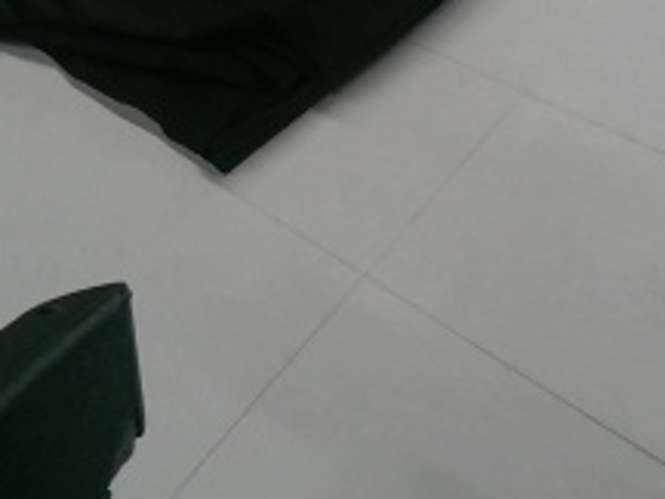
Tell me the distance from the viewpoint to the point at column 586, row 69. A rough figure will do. Around 24 centimeters
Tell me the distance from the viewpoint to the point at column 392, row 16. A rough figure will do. Around 25 centimeters
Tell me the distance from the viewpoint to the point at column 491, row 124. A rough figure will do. Around 23 centimeters
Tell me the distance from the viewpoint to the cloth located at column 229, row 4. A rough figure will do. Around 27 centimeters
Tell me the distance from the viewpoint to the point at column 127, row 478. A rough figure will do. Around 19 centimeters
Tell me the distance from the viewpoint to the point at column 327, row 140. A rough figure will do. Around 24 centimeters
